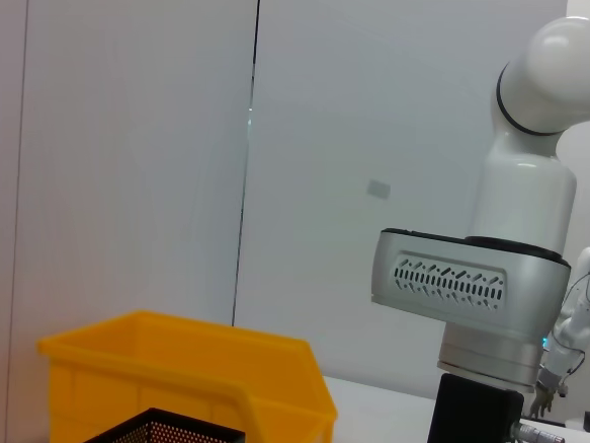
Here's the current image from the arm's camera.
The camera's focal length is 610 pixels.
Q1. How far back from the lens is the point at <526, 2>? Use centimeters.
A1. Maybe 74.7 centimeters.

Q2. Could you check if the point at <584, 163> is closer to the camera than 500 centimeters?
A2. Yes.

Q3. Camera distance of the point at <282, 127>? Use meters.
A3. I'd say 0.859 meters.

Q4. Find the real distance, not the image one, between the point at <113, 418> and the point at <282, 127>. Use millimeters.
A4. Estimated: 492 millimeters.

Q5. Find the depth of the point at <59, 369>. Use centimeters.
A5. 48.8 centimeters from the camera.

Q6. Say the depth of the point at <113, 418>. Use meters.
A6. 0.475 meters.

